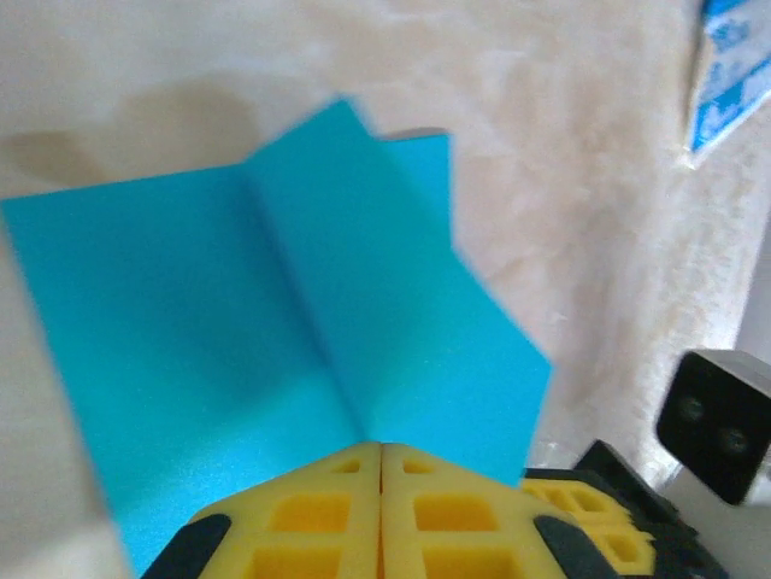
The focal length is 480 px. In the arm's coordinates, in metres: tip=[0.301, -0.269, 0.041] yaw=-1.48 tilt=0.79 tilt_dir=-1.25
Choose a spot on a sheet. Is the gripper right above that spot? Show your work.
Sheet: pixel (241, 302)
Spot straight below the gripper: (304, 417)
Error right in the picture ≈ -0.013 m
Error up in the picture ≈ 0.030 m
Picture right, in the arm's axes = (cos(yaw), sin(yaw)) = (cos(-1.48), sin(-1.48)) = (0.091, -0.996)
Picture up, in the arm's axes = (-sin(yaw), cos(yaw)) = (0.996, 0.091)
Move = error right × picture right + error up × picture up = -0.013 × (0.091, -0.996) + 0.030 × (0.996, 0.091) = (0.029, 0.016) m
Goal = tip + move = (0.301, -0.269) + (0.029, 0.016) = (0.330, -0.253) m
Distance to move = √(0.029² + 0.016²) = 0.033 m
Lined up (within 0.02 m)? 0.033 ≥ 0.02, so no
